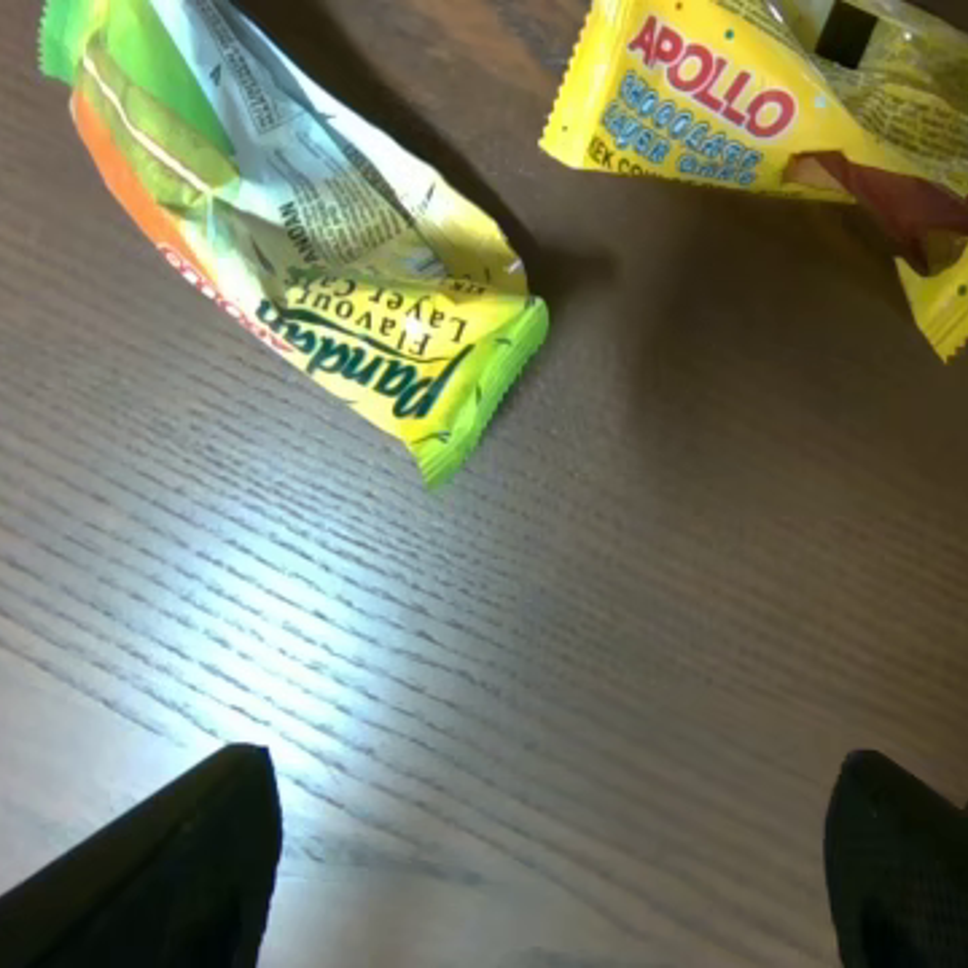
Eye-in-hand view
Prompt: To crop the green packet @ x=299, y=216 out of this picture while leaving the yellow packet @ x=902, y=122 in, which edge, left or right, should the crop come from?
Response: left

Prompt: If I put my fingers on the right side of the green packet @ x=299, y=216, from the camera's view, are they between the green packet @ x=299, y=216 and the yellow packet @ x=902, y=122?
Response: yes

